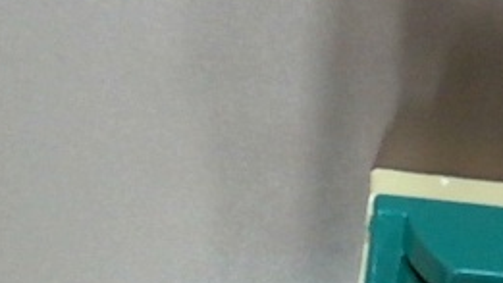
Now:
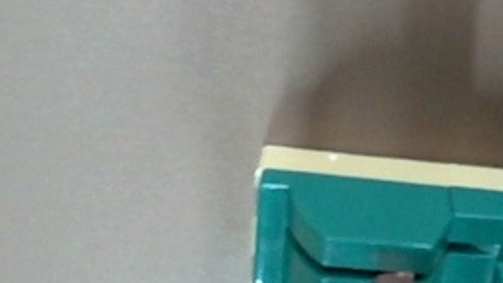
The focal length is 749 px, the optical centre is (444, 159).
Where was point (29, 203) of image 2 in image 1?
[132, 224]
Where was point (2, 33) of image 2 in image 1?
[113, 53]
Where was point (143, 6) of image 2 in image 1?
[256, 25]
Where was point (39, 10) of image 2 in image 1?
[151, 29]
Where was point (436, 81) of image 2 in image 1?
out of view
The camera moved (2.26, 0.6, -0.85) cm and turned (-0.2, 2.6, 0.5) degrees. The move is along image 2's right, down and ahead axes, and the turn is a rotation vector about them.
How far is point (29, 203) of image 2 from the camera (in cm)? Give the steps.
In image 1: (132, 224)
Lens distortion: small
Corrected for the turn = (132, 224) rotated by (0.2, -2.6, -0.5) degrees = (92, 226)
Parallax in x = 92 - 29 = 63 px
Pixels from centre = 92 - 444 = -352 px
Depth = (focal length · move right - pixels from centre · move ahead) / parallax = (749 · 2.26 - (-352) · (-0.85)) / 63 = (1692.74 - 299.2) / 63 = 1393.54 / 63 = 22.1 cm
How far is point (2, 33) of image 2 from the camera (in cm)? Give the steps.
In image 1: (113, 53)
Lens distortion: small
Corrected for the turn = (113, 53) rotated by (0.2, -2.6, -0.5) degrees = (70, 51)
Parallax in x = 70 - 2 = 68 px
Pixels from centre = 70 - 444 = -374 px
Depth = (focal length · move right - pixels from centre · move ahead) / parallax = (749 · 2.26 - (-374) · (-0.85)) / 68 = (1692.74 - 317.9) / 68 = 1374.84 / 68 = 20.2 cm
